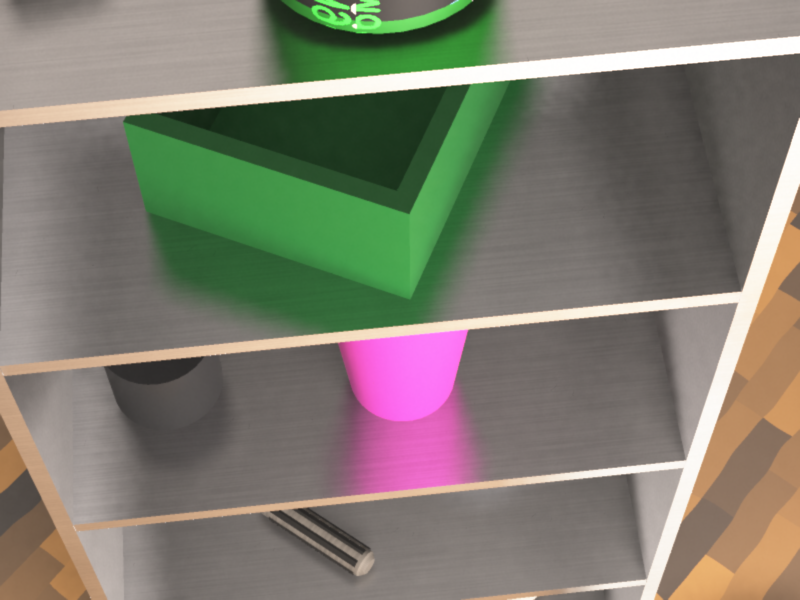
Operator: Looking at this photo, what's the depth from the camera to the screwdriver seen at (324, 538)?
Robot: Estimated at 0.852 metres.
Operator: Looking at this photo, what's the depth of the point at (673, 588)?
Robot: Estimated at 1.014 metres.
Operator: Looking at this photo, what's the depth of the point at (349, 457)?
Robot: Estimated at 0.731 metres.
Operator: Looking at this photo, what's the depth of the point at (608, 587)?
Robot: Estimated at 0.858 metres.
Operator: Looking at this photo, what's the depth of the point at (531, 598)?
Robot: Estimated at 0.981 metres.
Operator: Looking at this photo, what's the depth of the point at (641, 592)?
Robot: Estimated at 0.874 metres.
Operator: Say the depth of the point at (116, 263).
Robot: I'd say 0.612 metres.
